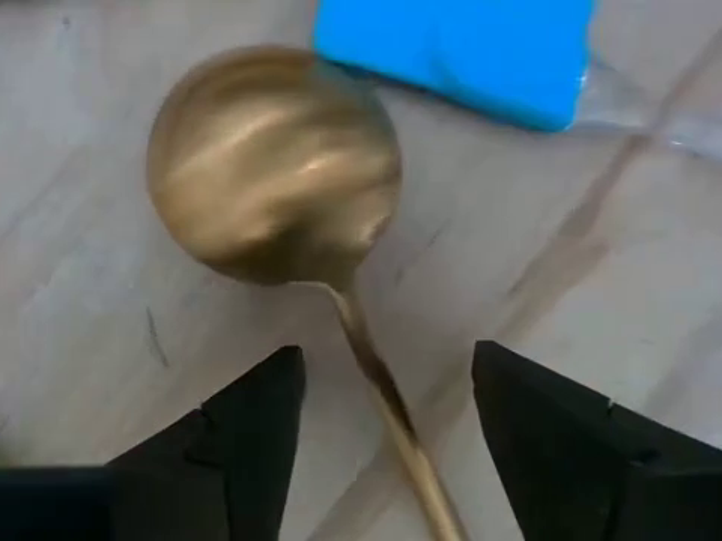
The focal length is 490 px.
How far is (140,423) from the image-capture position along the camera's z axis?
102 millimetres

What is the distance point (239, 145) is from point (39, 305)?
54 mm

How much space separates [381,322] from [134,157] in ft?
0.21

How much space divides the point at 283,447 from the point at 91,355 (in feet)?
0.15

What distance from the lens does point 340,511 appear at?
11.1 centimetres

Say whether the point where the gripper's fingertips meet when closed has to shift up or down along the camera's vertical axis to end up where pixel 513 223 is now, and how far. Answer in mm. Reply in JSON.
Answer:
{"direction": "up", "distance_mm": 31}

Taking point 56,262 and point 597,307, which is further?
point 597,307

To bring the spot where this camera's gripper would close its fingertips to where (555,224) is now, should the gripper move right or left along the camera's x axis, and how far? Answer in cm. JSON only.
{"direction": "right", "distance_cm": 4.2}

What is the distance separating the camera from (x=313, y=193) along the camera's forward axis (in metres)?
0.09

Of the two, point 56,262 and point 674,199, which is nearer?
point 56,262

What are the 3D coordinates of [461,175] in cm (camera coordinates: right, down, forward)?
(2.3, -2.2, 11.3)

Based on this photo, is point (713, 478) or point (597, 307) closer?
point (713, 478)

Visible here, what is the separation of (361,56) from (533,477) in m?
0.09

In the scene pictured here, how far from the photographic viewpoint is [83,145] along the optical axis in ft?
0.32

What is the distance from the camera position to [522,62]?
0.11 metres

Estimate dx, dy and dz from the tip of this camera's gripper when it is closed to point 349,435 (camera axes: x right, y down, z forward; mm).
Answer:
(-7, 17, 1)

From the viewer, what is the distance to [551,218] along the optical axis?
0.12 metres

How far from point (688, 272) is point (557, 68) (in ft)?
0.20

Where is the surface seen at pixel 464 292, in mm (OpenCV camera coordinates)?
(24, 5, 115)

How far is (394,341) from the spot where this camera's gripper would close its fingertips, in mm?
6

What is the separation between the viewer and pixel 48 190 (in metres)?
0.10

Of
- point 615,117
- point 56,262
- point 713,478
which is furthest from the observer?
point 615,117

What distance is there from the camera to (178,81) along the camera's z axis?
0.10 metres

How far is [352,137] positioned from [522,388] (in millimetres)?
55

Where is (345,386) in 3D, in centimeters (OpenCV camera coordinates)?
(-0.4, 2.6, 11.0)

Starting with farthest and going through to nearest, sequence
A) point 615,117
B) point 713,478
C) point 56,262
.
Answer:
1. point 615,117
2. point 56,262
3. point 713,478

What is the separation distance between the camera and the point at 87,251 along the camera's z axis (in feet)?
0.32
